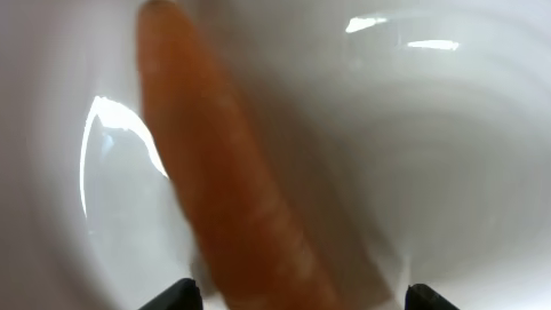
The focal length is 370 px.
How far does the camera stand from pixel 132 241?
0.091 m

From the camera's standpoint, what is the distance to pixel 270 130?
0.263 feet

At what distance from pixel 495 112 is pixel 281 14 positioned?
0.174 feet

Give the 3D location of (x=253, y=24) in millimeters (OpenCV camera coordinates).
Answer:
(-4, -25, 73)

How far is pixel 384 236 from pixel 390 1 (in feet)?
0.188

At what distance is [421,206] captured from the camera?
0.304ft

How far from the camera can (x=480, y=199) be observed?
9.2cm

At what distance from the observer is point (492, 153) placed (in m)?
0.086

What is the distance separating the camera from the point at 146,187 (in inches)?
3.25

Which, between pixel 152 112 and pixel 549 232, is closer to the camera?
pixel 152 112

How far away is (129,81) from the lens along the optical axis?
0.074m

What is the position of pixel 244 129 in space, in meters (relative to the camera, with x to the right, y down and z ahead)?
(-0.006, -0.005, 0.077)

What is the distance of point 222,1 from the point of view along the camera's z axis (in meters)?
0.071

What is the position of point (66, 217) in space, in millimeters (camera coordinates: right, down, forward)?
(-47, 14, 86)

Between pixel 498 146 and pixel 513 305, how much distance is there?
0.059 m

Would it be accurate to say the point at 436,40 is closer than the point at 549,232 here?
Yes

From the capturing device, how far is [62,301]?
90 millimetres

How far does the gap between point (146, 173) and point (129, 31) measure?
0.029m

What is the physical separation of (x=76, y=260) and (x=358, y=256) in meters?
0.071

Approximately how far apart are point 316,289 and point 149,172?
49 mm
